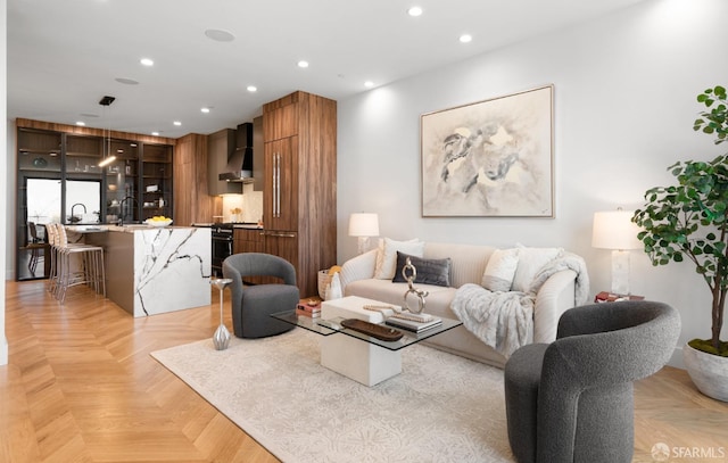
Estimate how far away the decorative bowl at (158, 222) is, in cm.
500.2
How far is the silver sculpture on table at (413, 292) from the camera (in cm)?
267.2
